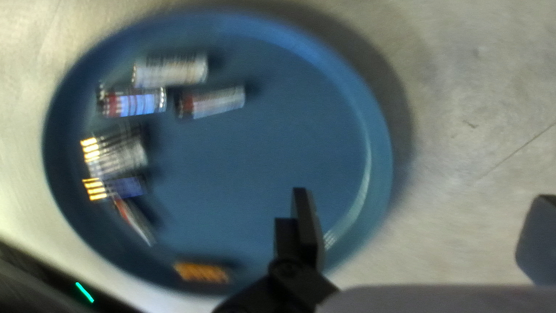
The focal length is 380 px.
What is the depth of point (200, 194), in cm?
30.6
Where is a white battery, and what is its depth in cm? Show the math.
Pixel: (170, 71)
Endpoints: (132, 74), (208, 68)
Size in pixels = √((208 - 132)² + (74 - 68)²) = 76 px
Actual size ≈ 4.8 cm
Depth = focal length × actual size / size in pixels = 380 × 4.8 / 76 = 24.0 cm
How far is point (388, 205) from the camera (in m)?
0.304
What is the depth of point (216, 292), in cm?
34.0
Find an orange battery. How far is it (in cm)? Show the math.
Pixel: (203, 272)
Endpoints: (176, 270), (228, 274)
Size in pixels = √((228 - 176)² + (274 - 270)²) = 52 px
Actual size ≈ 4.7 cm
Depth = focal length × actual size / size in pixels = 380 × 4.7 / 52 = 34.3 cm
